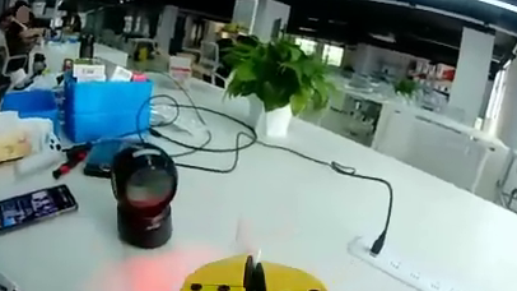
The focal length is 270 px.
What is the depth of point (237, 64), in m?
0.759
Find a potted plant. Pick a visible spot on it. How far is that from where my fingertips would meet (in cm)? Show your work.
Where the fingertips would meet: at (288, 238), depth ≈ 12.8 cm
Potted plant: at (283, 81), depth ≈ 76.4 cm
Forward = object depth - fingertip depth = 76.4 - 12.8 = 63.6 cm
Right of the fingertips ≈ 3.9 cm
Down from the fingertips ≈ -18.9 cm
Distance = √(forward² + right² + down²) = √(63.6² + 3.9² + (-18.9)²) = 66.5 cm
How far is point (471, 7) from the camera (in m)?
3.172
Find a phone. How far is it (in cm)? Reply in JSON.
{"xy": [56, 195], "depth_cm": 33.4}
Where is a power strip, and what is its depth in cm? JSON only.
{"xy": [394, 266], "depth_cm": 36.6}
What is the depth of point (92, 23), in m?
4.975
